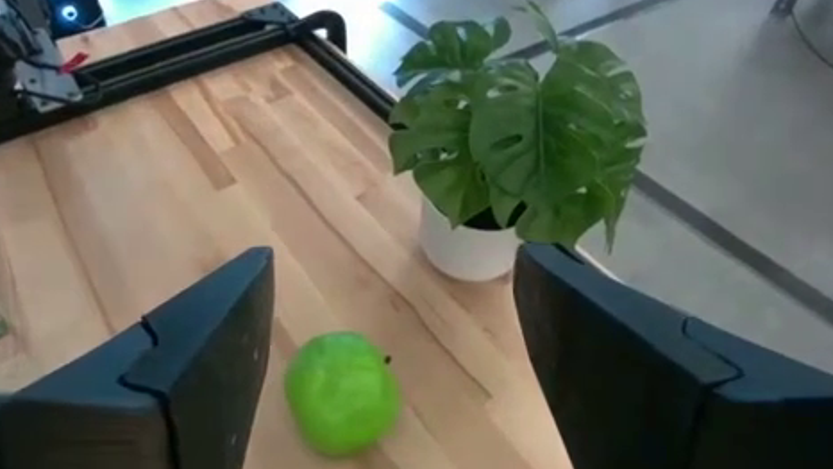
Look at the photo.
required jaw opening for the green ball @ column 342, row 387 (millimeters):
68
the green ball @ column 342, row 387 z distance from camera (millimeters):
370
